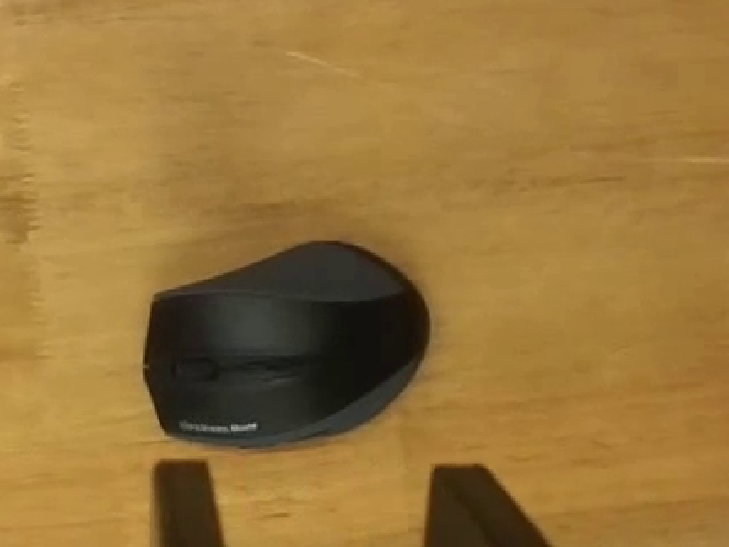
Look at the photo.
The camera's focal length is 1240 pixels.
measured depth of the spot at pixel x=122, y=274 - 457 mm
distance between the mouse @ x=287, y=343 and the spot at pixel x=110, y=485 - 94 mm
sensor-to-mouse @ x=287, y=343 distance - 437 mm
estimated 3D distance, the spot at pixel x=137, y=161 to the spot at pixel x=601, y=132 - 168 mm
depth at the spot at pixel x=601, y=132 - 486 mm
